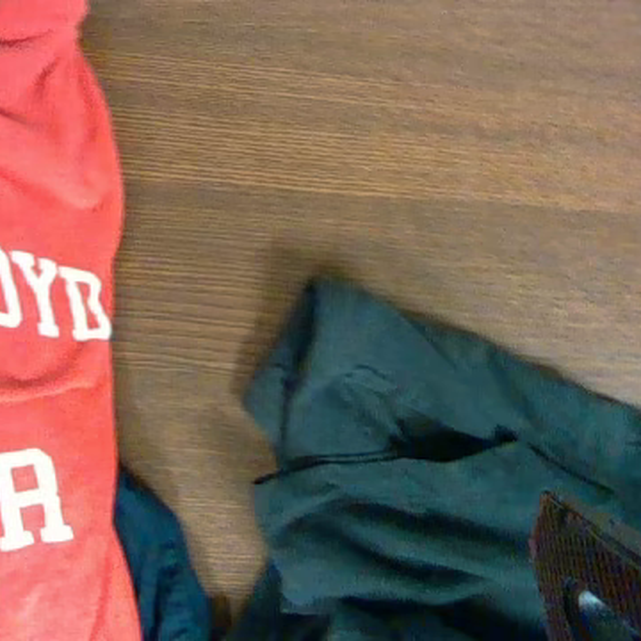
(1) For the longest reach from an image edge to the black garment located at 426,430, should the arm enter from the right or left edge?
Solution: Left
(2) To get the black garment located at 426,430 out of the picture by the longest sideways route, do I slide it left or right?
Solution: Left
